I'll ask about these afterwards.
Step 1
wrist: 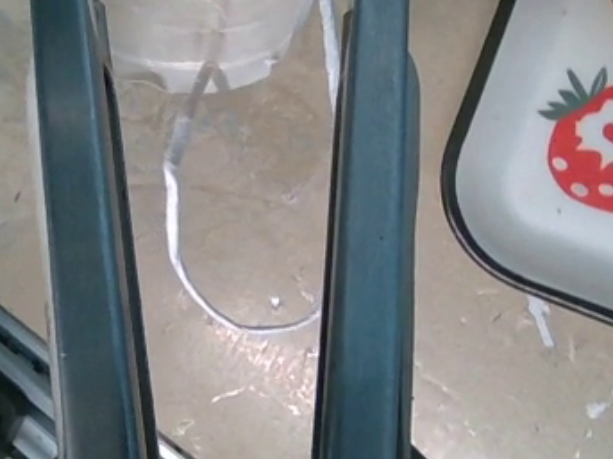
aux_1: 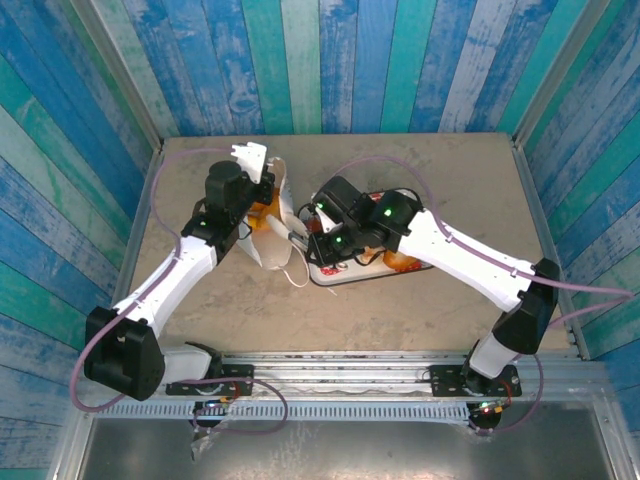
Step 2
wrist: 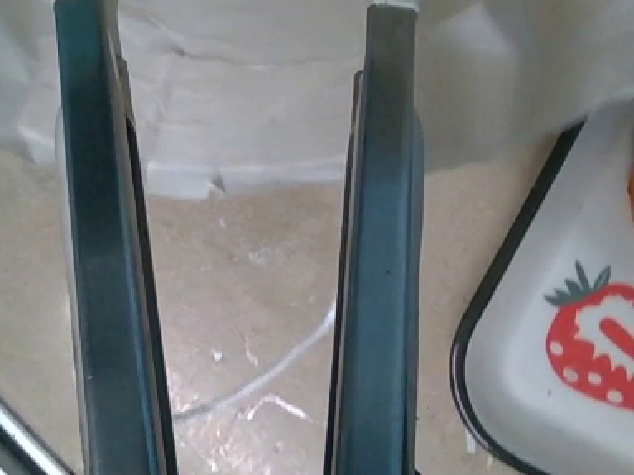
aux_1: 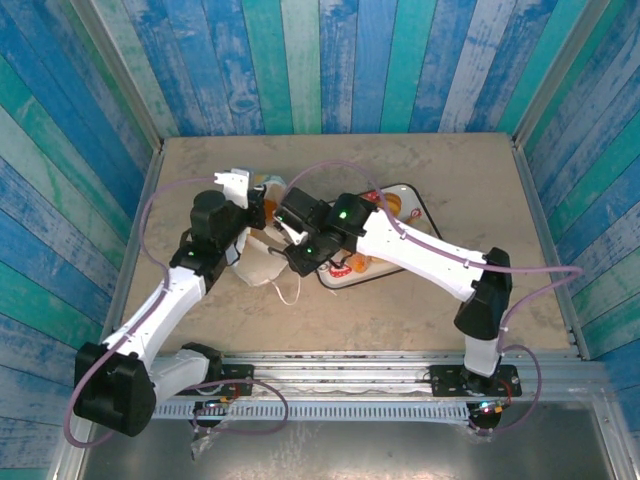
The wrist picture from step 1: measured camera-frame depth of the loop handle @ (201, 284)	335 millimetres
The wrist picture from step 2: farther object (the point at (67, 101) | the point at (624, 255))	The point at (624, 255)
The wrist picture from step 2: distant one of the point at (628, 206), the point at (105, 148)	The point at (628, 206)
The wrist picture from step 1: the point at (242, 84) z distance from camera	324 millimetres
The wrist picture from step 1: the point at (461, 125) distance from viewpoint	278 millimetres
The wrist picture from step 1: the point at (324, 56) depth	311 millimetres
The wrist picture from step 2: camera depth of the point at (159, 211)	287 millimetres
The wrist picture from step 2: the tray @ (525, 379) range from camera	273 millimetres
